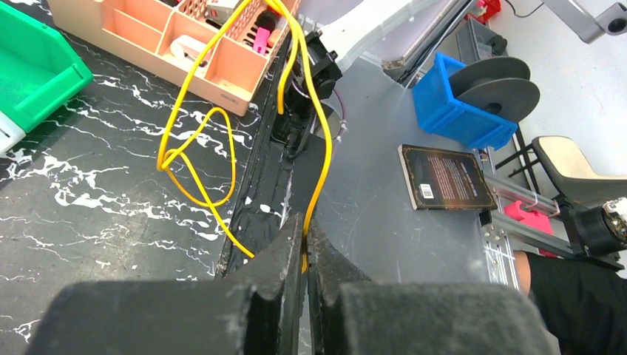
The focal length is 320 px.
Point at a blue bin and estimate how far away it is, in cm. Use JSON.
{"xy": [453, 120], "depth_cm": 71.8}
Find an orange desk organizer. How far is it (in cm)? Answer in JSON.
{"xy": [134, 27], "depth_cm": 50.0}
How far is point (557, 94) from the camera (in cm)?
237.6
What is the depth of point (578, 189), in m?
1.644
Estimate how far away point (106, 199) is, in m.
0.414
